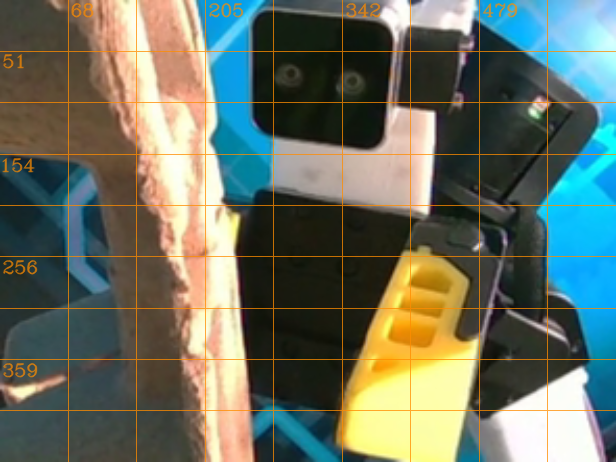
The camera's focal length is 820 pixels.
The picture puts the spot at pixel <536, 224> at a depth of 35 cm.
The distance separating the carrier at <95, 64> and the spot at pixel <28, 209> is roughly 72 cm.
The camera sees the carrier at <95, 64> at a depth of 7 cm.
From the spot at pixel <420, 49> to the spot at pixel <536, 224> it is 14 cm.
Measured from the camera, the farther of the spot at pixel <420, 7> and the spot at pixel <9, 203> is the spot at pixel <9, 203>.
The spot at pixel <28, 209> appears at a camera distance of 75 cm.
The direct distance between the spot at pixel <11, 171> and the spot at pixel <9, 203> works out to 3 cm.
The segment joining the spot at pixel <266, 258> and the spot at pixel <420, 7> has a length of 9 cm.
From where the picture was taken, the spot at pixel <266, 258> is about 26 cm away.
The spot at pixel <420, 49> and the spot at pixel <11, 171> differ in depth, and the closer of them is the spot at pixel <420, 49>.
